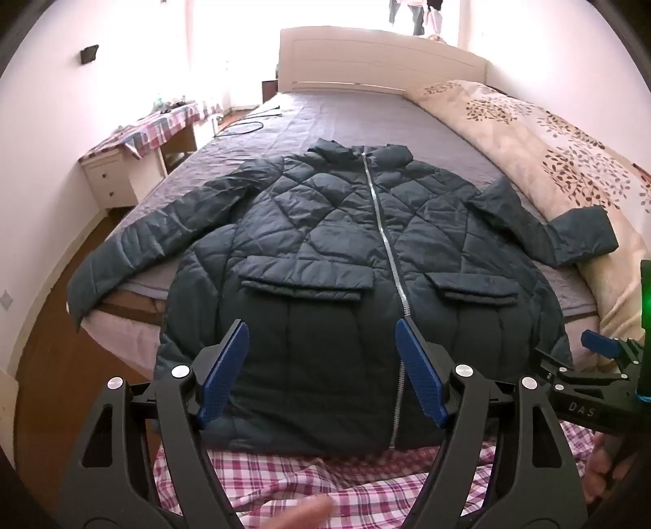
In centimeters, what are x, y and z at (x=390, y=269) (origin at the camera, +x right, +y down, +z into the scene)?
(8.4, 1.1, 29.5)

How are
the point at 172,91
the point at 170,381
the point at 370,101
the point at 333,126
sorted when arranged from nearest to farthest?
the point at 170,381
the point at 333,126
the point at 370,101
the point at 172,91

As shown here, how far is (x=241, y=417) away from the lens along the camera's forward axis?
7.51 inches

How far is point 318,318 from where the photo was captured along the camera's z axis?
240 millimetres

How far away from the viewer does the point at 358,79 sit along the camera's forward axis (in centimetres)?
159.4

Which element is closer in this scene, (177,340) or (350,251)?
(177,340)

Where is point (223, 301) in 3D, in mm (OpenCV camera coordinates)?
(-107, 44, 253)

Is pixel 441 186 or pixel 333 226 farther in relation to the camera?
pixel 441 186

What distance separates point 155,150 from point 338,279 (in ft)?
5.62

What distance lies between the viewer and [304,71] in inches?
62.28

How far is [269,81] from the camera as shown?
7.913 feet

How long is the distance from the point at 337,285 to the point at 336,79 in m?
2.02

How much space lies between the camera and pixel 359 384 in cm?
22.6

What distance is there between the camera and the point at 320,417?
0.707ft

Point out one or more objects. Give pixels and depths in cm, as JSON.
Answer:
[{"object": "bed", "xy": [234, 148], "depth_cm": 68.1}, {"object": "jacket", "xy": [346, 244], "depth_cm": 31.7}]

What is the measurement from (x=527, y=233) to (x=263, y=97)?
319.4cm

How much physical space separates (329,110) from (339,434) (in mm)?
1250

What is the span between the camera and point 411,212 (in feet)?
1.32
